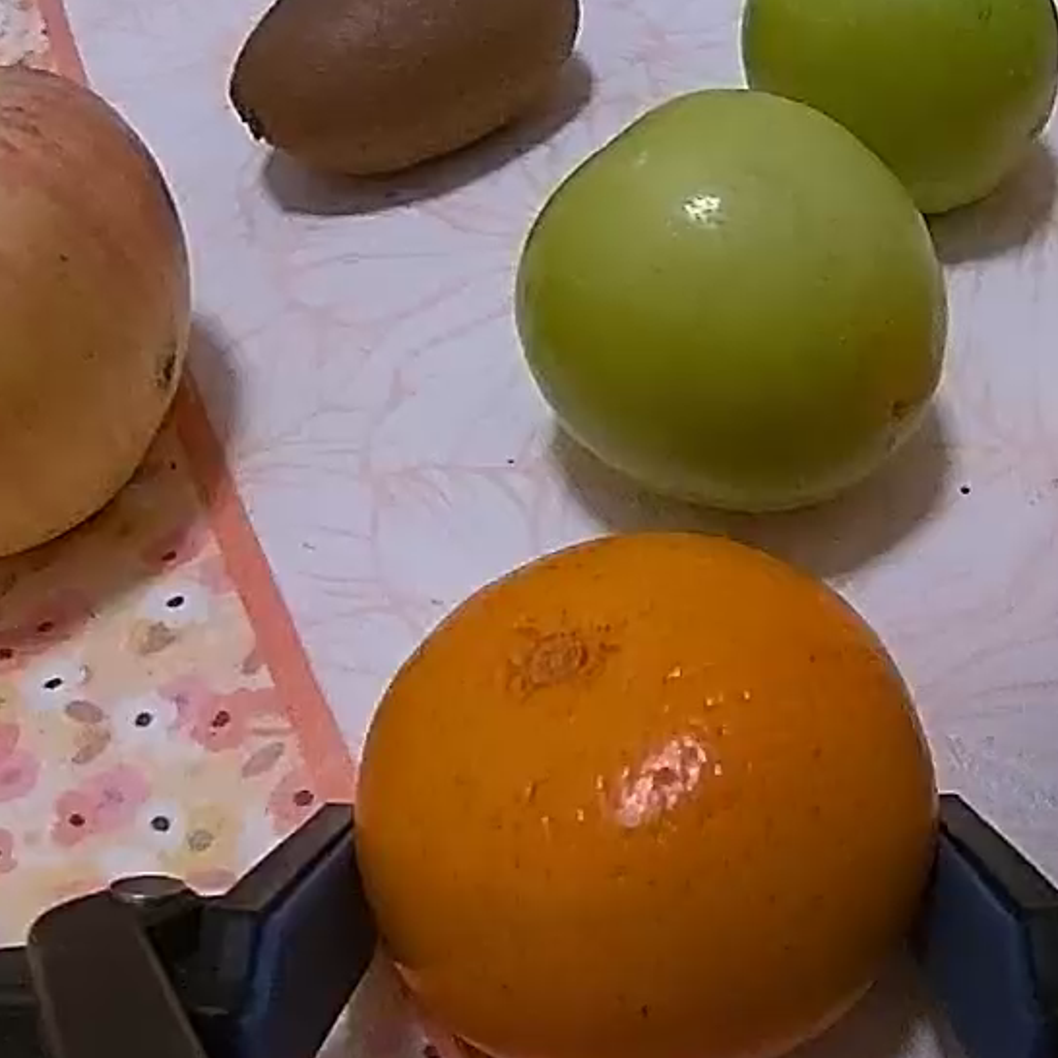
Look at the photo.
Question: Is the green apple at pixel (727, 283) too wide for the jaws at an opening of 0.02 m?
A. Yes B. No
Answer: A

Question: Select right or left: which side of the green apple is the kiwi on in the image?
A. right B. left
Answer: B

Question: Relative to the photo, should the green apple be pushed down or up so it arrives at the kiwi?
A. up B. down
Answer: A

